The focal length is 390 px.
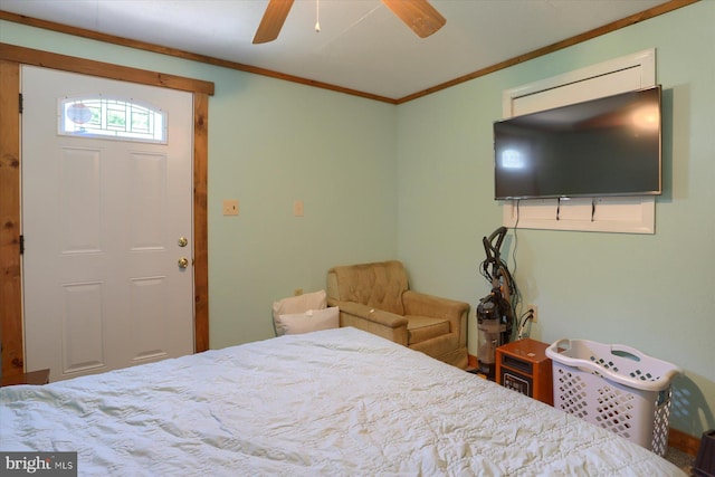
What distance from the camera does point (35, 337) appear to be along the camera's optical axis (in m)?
2.44

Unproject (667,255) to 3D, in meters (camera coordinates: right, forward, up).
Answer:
(1.80, 2.26, -0.10)

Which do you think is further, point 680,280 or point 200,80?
point 200,80

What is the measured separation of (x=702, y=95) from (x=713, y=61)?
17 cm

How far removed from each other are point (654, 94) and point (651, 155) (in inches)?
13.2

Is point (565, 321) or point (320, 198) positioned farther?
point (320, 198)

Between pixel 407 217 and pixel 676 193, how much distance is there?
2.23m

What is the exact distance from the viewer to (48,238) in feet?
8.11

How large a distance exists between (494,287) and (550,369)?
0.68 m

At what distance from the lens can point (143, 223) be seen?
2.77m

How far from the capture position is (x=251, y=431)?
1210mm

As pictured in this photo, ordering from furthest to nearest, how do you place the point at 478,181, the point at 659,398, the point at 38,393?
the point at 478,181
the point at 659,398
the point at 38,393

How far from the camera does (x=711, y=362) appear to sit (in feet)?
6.93

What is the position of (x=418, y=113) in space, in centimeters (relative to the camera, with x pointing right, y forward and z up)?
(60, 384, 123)

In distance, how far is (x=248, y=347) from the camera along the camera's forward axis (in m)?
1.96

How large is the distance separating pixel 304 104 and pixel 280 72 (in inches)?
12.9

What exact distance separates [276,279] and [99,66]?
1955mm

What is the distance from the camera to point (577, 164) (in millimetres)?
2533

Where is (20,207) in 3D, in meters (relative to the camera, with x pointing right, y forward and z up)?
(-2.06, 2.38, 0.19)

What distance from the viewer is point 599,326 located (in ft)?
8.43

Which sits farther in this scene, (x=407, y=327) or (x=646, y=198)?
(x=407, y=327)

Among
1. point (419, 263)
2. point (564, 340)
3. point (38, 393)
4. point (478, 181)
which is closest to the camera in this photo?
point (38, 393)

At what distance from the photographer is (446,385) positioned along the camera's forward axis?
1.52m
